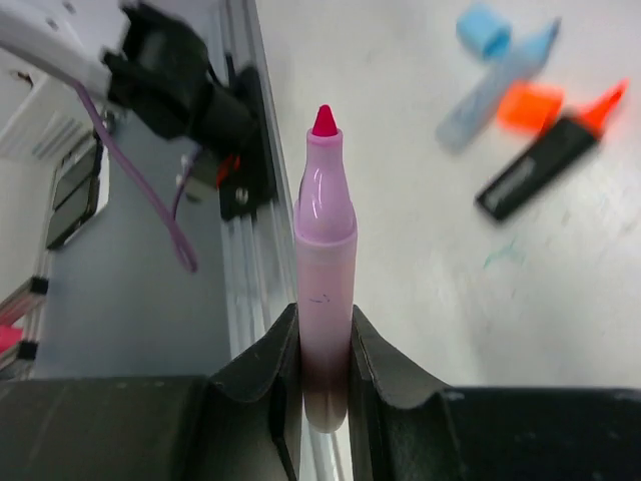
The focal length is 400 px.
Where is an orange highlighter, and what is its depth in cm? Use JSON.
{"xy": [577, 130], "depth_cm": 22.1}
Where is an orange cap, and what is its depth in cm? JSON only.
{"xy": [528, 109], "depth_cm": 24.4}
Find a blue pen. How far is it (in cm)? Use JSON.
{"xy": [522, 64], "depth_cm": 25.6}
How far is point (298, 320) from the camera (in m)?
0.107
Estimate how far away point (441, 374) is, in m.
0.241
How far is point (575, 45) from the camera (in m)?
0.251
